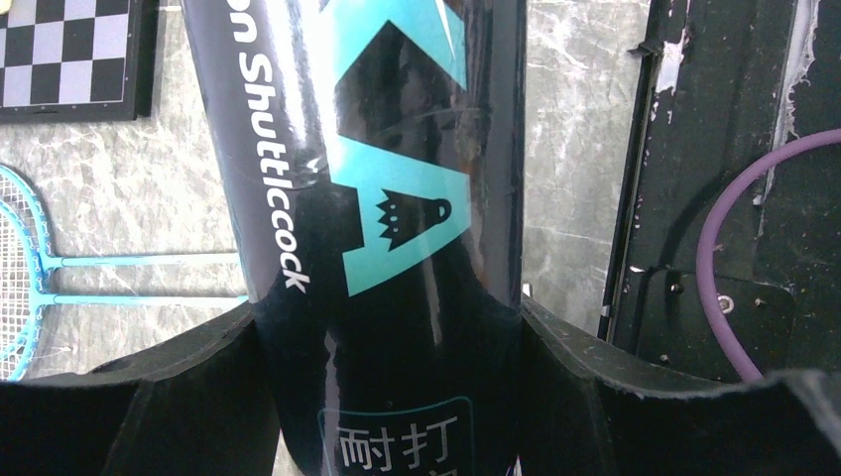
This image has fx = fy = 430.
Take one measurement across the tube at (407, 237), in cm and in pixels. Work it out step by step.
Physical size ≈ 5.8 cm
Endpoints: (236, 237), (521, 237)
Size in pixels = 521 - 236 = 285 px
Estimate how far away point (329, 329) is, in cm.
8.0
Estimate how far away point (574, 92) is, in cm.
26.4
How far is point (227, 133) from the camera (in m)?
0.073
